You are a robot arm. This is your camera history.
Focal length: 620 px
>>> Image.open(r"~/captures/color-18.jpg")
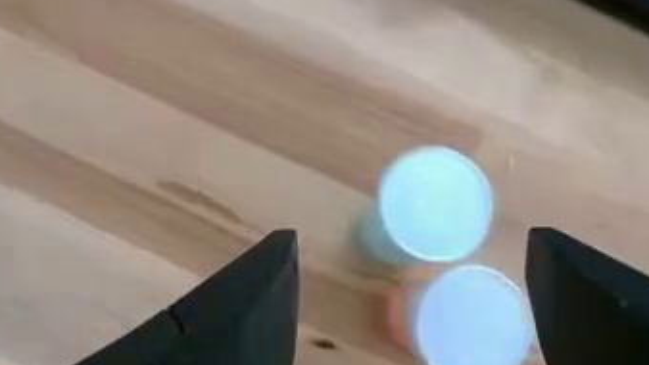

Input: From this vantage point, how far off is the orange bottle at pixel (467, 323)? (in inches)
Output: around 5.3 in
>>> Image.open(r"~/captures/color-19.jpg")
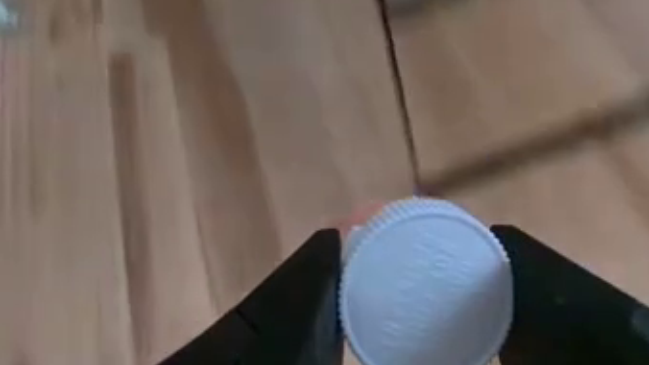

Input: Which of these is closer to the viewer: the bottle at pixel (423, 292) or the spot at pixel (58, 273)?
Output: the bottle at pixel (423, 292)
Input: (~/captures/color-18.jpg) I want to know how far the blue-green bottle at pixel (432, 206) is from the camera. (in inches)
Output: around 5.4 in
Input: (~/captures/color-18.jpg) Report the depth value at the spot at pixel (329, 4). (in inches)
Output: around 8.3 in
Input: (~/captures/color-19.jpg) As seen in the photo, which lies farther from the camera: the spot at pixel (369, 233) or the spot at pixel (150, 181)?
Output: the spot at pixel (150, 181)
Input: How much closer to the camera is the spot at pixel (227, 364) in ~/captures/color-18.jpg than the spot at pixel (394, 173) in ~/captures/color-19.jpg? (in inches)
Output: 10.7 in
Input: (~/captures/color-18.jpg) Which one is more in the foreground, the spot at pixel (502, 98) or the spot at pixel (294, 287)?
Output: the spot at pixel (294, 287)
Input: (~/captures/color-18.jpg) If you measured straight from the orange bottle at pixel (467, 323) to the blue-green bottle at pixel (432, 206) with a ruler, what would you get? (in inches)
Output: around 1.0 in
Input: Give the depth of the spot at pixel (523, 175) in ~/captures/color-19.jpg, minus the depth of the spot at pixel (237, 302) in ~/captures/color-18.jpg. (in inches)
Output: 9.6 in
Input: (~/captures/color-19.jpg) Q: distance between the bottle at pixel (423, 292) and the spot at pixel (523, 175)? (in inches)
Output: around 9.9 in
